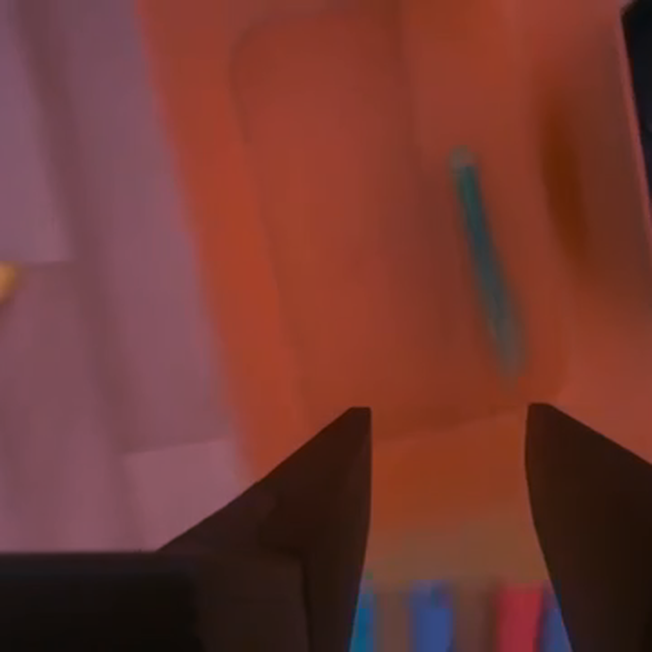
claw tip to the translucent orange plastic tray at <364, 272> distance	13 cm
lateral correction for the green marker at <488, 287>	Right
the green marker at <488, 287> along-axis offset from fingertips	12 cm
